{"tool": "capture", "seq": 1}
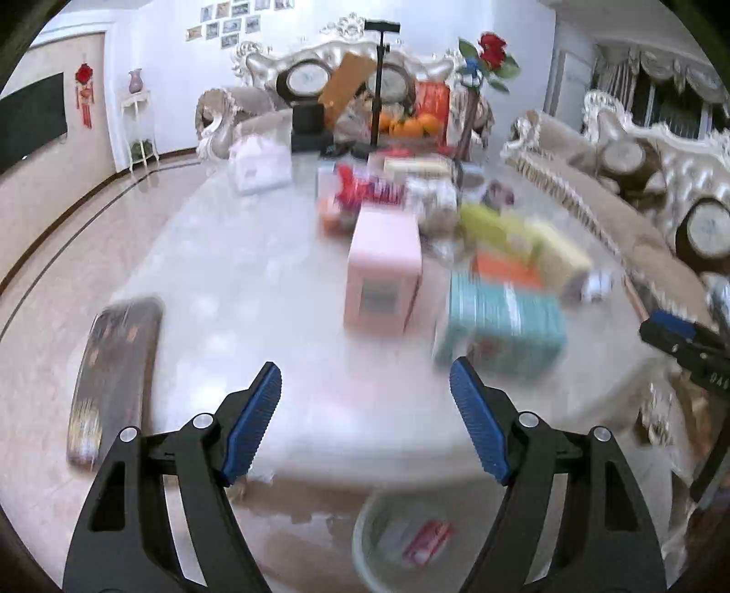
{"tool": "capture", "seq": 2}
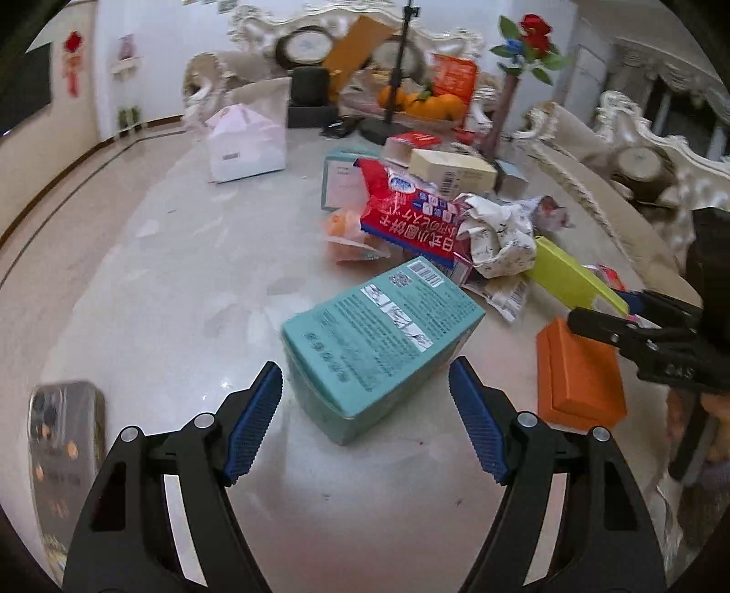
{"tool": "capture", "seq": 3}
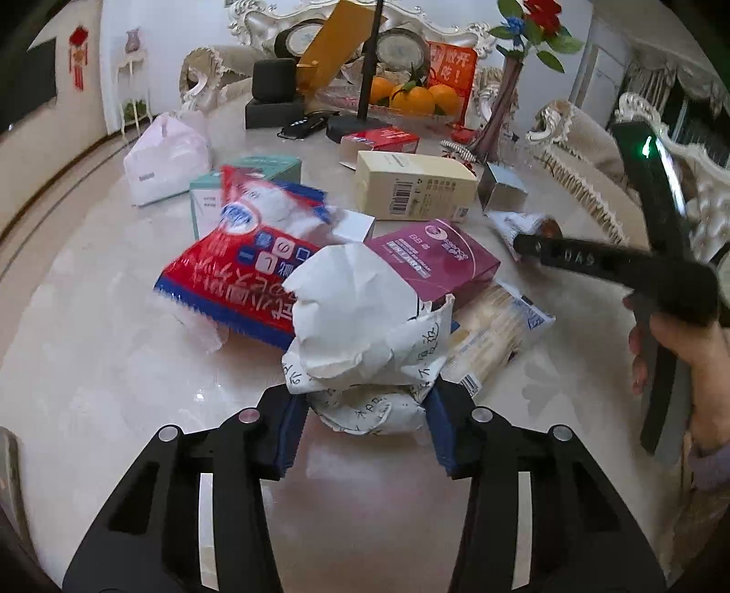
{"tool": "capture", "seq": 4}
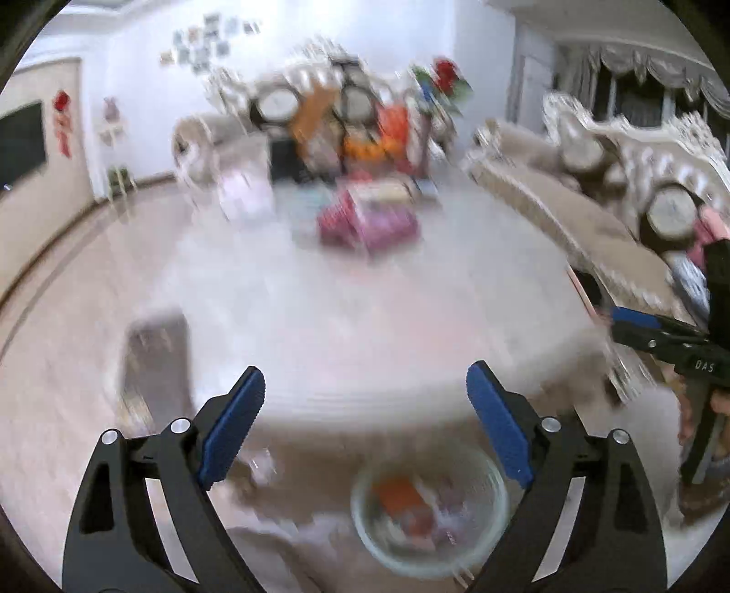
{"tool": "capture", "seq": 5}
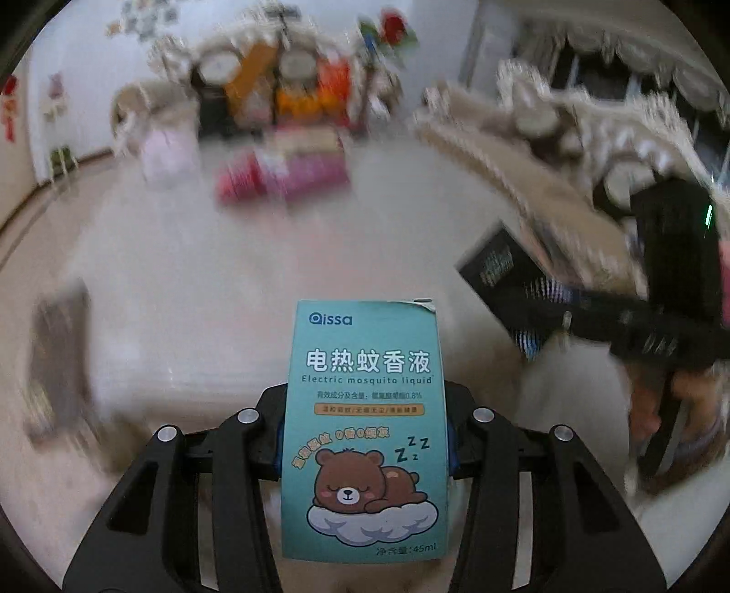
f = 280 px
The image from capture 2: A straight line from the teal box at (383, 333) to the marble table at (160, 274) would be 17.7 centimeters long.
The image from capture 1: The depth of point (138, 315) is 17.5 centimeters.
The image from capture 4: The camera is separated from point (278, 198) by 56.7 centimeters.
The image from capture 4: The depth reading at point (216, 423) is 7.0 centimeters.
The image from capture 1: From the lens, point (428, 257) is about 27.9 centimeters away.
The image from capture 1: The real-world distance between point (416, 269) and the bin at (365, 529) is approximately 14.6 centimeters.
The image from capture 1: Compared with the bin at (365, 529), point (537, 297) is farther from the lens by 6.0 centimeters.
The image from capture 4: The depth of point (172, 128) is 204.5 centimeters.
